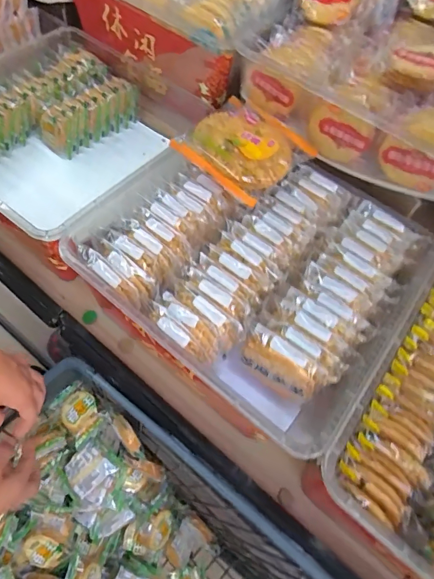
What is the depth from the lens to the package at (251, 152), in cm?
45.7
